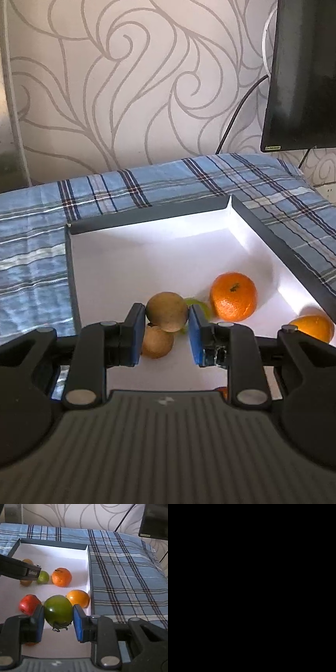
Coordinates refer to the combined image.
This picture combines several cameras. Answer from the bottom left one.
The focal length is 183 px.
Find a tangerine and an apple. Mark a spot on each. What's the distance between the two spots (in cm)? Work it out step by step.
Tangerine: pixel (61, 577), depth ≈ 34.0 cm
Apple: pixel (29, 604), depth ≈ 27.4 cm
Offset in the image plane ≈ 6.3 cm
Depth offset = 34.0 − 27.4 = 6.6 cm
Distance = √(offset in the image plane² + depth offset²) = √(6.3² + 6.6²) = 9.1 cm
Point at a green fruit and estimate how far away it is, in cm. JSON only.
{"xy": [57, 611], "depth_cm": 13.4}
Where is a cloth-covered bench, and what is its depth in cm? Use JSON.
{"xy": [123, 570], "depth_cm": 41.8}
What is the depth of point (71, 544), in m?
0.436
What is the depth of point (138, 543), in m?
0.554
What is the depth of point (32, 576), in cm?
20.8
